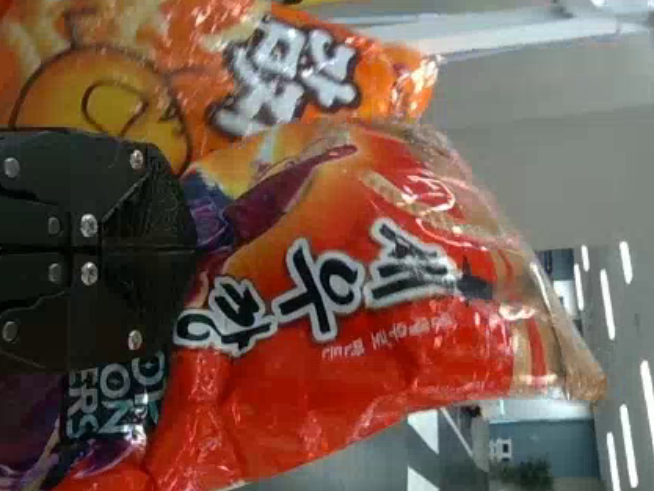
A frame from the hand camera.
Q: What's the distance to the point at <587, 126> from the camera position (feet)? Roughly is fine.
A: 5
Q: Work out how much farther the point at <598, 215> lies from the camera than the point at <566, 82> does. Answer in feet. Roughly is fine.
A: 1
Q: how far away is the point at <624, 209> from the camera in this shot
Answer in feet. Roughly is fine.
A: 6
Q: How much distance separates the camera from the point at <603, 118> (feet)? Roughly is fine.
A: 5
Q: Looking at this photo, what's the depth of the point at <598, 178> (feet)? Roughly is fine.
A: 6
